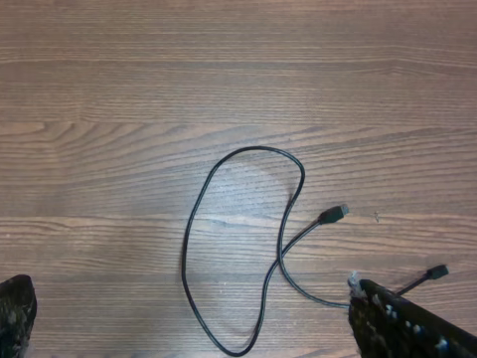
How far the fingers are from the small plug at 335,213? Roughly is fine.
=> Around 37 centimeters.
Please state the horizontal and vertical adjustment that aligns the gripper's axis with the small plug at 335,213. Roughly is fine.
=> 18 centimeters right, 15 centimeters down.
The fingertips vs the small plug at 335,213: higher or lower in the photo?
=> Lower.
